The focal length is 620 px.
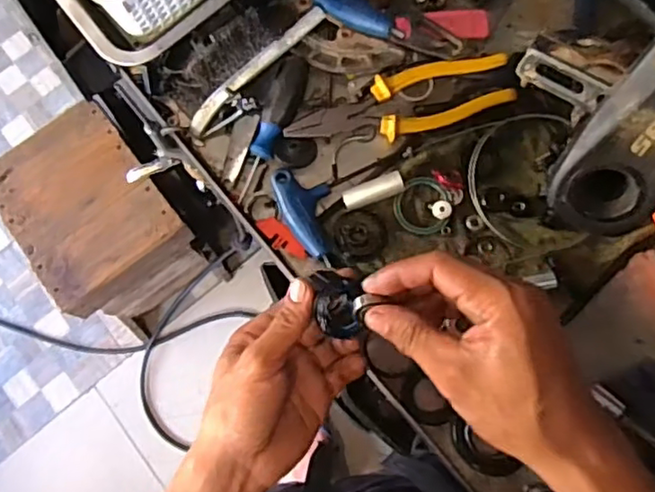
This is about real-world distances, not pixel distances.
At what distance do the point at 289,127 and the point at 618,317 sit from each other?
332mm

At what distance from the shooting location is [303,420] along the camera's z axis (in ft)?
1.401

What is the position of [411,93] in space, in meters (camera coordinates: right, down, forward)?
(0.077, -0.148, 0.587)

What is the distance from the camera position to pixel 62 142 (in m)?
1.048

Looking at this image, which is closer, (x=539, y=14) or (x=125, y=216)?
(x=539, y=14)

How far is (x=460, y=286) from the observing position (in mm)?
345

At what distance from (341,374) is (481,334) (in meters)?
0.133

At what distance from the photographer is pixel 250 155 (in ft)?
1.886

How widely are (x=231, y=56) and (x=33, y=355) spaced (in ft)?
3.581

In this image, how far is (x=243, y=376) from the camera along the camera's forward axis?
39.9 centimetres

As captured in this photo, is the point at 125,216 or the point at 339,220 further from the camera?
the point at 125,216

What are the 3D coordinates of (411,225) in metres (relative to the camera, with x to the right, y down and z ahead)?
(0.074, -0.021, 0.568)

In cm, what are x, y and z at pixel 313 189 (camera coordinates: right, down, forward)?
(-1.6, -5.3, 55.4)

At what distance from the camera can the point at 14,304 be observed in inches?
54.88

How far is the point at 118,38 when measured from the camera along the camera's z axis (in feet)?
1.723

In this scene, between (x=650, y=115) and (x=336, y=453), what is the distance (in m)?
1.173

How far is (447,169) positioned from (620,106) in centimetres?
30.6

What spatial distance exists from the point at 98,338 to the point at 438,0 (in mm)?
1113

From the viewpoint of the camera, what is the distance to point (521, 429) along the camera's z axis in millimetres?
331

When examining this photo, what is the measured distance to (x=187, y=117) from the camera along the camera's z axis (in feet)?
1.915
